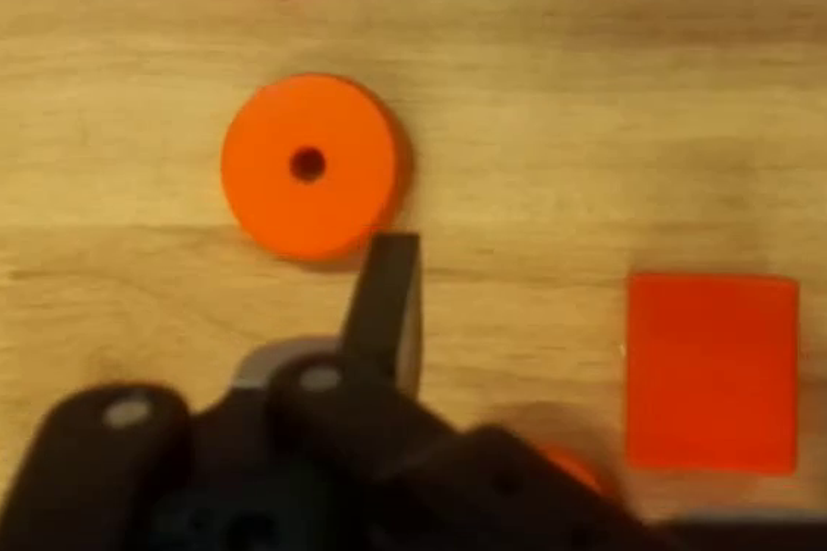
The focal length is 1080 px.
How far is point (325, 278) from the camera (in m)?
0.219
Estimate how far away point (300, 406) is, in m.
0.110
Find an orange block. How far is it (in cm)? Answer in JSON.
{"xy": [713, 369], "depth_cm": 17.9}
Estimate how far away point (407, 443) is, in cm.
9.9
